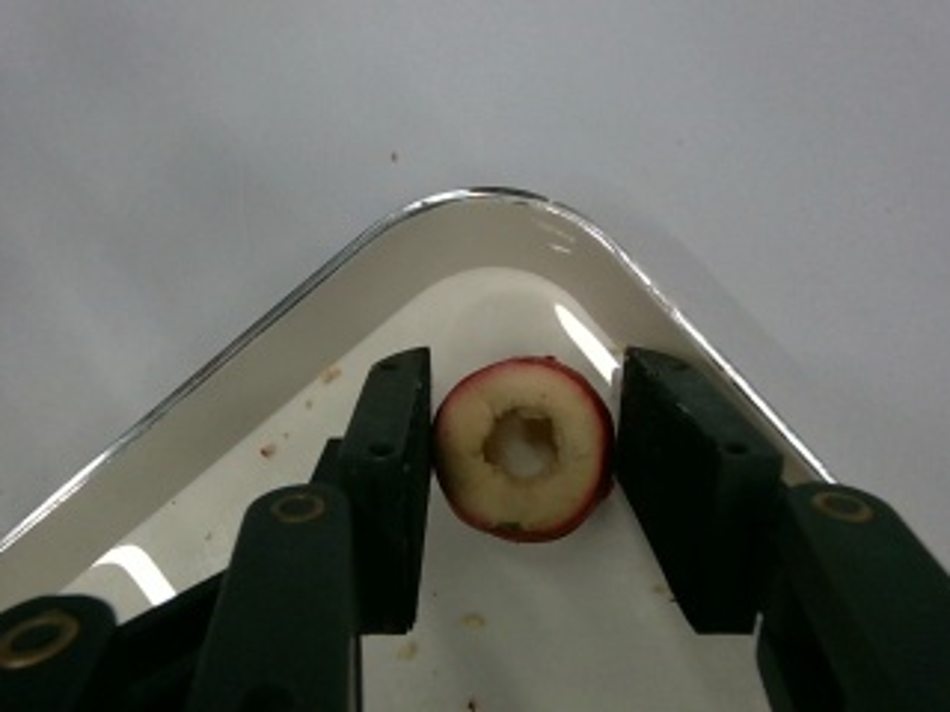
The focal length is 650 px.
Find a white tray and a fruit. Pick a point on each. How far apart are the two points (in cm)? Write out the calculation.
White tray: pixel (488, 277), depth ≈ 12.2 cm
Fruit: pixel (521, 428), depth ≈ 8.7 cm
Difference in the image plane ≈ 2.5 cm
Depth difference = 12.2 − 8.7 = 3.5 cm
Straight-line distance = √(difference in the image plane² + depth difference²) = √(2.5² + 3.5²) = 4.3 cm
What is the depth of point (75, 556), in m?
0.126
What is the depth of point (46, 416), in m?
0.135
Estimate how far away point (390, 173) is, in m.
0.131
